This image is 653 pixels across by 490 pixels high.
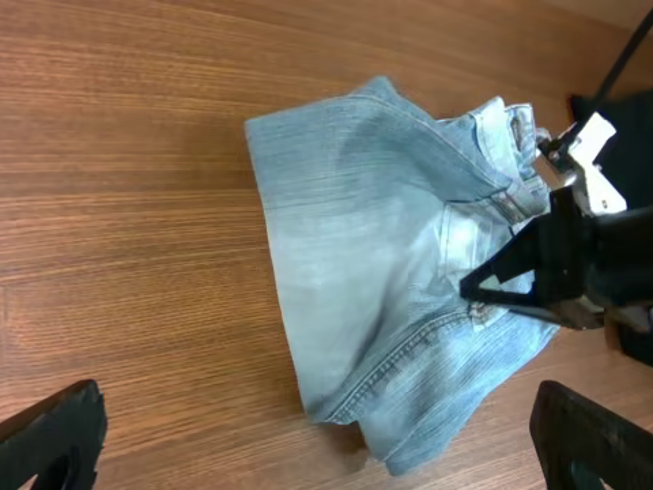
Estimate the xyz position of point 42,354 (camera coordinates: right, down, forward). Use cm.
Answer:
(-15.4, 6.0, 23.6)

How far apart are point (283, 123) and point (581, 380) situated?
1.283 feet

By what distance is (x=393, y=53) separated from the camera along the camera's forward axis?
15.81 inches

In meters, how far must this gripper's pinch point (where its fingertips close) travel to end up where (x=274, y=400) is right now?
0.212

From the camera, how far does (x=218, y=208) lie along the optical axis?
298 millimetres

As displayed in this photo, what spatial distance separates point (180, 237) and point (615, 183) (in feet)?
1.549

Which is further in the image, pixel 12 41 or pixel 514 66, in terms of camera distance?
pixel 514 66

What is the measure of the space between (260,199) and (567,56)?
45.9 cm

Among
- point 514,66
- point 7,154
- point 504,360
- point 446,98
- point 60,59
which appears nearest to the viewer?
point 7,154

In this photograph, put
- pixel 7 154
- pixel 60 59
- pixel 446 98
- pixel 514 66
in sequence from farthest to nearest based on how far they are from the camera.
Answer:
pixel 514 66 > pixel 446 98 > pixel 60 59 > pixel 7 154

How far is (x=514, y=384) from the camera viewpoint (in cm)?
39.9

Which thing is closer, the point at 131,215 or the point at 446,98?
the point at 131,215

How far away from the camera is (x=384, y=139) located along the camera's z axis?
30.5cm

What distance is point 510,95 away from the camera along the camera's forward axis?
0.474 meters

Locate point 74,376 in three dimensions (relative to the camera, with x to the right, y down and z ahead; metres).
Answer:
(-0.140, 0.073, 0.242)

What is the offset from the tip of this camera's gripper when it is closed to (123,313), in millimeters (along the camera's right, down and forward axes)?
(-118, 7, 164)

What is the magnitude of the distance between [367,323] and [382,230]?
2.72 inches

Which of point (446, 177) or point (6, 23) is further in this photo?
point (446, 177)

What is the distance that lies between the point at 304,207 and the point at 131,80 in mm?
140

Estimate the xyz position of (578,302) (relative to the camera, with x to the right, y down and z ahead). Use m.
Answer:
(0.141, 0.032, 0.246)

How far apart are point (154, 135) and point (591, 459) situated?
0.933 feet

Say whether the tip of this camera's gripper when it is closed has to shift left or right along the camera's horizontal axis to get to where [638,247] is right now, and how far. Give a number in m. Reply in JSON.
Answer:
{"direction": "right", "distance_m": 0.168}

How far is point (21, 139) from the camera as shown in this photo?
0.250 m

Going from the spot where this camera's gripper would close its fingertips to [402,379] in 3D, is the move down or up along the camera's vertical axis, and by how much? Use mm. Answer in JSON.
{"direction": "down", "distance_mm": 52}

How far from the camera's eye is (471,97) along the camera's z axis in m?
0.441

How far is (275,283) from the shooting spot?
0.308 meters

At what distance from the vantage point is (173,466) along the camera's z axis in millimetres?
257
